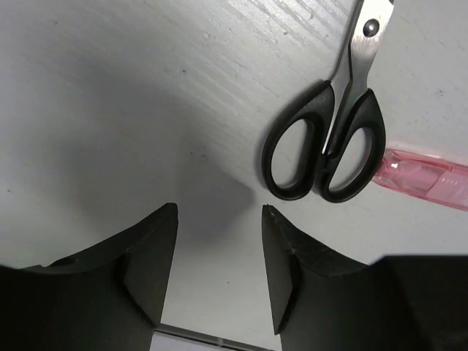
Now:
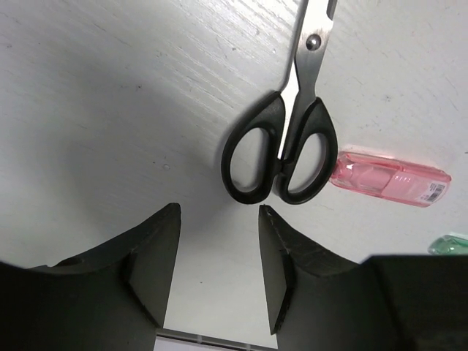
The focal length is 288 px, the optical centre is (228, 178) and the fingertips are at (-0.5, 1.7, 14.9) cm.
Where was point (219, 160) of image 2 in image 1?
[260, 152]
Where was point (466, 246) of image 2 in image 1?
out of view
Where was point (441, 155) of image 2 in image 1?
out of view
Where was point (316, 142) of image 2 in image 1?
[362, 137]
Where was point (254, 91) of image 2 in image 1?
[302, 80]
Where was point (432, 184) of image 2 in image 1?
out of view
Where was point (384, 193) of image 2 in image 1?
[429, 194]
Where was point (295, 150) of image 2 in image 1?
[340, 144]
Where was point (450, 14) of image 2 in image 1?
out of view
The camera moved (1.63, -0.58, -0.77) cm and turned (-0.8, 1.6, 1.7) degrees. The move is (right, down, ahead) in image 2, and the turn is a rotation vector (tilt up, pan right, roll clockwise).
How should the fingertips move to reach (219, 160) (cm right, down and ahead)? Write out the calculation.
Same point in image 1: (260, 152)
Lens distortion: small
Corrected for the turn = (260, 152) rotated by (0.8, -1.6, -1.7) degrees = (251, 147)
Shift in x = 251 - 219 = 32 px
Pixels from centre = 251 - 228 = 23 px
Depth = (focal length × move right - pixels from centre × move ahead) / shift = (288 × 1.63 - 23 × (-0.77)) / 32 = (469.44 - (-17.71)) / 32 = 487.15 / 32 = 15.2 cm
Right of the camera = (x - centre x) × depth / focal length = (219 - 228) × 15.2 / 288 = -0.5 cm
Down from the camera = (y - centre y) × depth / focal length = (160 - 178) × 15.2 / 288 = -0.9 cm
From the fingertips = (right, down, depth) - fingertips = (-0.5, -0.9, 15.2) - (-0.5, 1.7, 14.9) = (0.0, -2.6, 0.3) cm
Between the fingers? no
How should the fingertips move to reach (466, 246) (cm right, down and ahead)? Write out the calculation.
Same point in image 1: out of view, so can't triangulate
Depth ≈ 23.0 cm
Right of the camera ≈ 19.3 cm
Down from the camera ≈ 5.5 cm
From the fingertips = (right, down, depth) - fingertips = (19.3, 5.5, 23.0) - (-0.5, 1.7, 14.9) = (19.8, 3.8, 8.1) cm
Between the fingers? no
